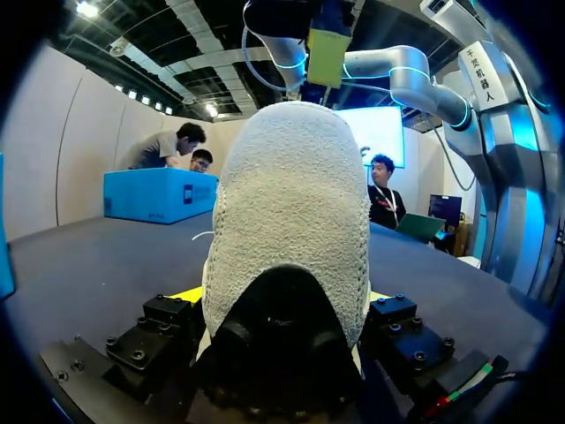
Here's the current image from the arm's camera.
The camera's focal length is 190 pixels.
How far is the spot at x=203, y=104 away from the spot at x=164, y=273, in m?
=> about 5.764 meters
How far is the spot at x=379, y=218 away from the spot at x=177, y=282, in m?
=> about 1.449 meters
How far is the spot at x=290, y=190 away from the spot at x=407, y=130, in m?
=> about 2.830 meters
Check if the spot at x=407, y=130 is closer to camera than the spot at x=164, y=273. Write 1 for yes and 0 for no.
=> 0
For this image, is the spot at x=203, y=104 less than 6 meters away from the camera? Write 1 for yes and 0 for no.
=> 1
